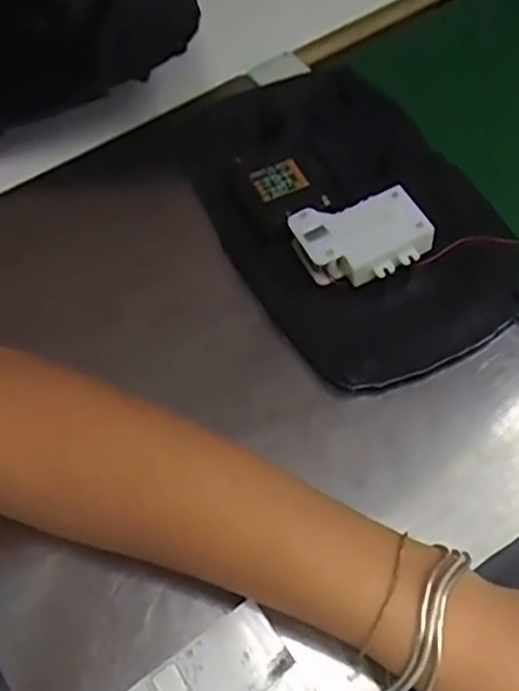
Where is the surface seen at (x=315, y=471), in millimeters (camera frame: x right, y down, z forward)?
(27, 61, 318)

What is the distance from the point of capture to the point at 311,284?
0.36 m

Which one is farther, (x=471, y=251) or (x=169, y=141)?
(x=169, y=141)

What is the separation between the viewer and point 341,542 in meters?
0.23

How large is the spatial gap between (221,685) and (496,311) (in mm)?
227

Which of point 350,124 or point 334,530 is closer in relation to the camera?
point 334,530

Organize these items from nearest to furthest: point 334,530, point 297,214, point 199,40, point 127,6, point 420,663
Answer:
point 420,663
point 334,530
point 297,214
point 199,40
point 127,6

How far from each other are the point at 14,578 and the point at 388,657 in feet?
0.71

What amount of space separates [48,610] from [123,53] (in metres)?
0.36

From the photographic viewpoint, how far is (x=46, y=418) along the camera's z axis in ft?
0.85

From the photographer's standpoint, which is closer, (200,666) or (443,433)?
(200,666)

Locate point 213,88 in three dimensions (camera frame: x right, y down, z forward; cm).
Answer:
(-3.0, -17.1, 45.8)

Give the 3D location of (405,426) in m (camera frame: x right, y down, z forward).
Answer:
(0.073, 0.040, 0.325)

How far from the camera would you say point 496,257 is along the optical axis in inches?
14.17

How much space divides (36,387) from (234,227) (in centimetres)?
17.0

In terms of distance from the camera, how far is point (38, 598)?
1.168ft

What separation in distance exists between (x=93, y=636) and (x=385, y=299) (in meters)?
0.25

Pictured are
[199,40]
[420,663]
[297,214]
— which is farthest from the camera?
[199,40]

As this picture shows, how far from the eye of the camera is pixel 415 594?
21.7 centimetres

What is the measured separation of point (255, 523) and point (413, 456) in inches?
4.35

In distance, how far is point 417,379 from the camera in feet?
1.10

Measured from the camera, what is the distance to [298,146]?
421 mm

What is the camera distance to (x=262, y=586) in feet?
0.79
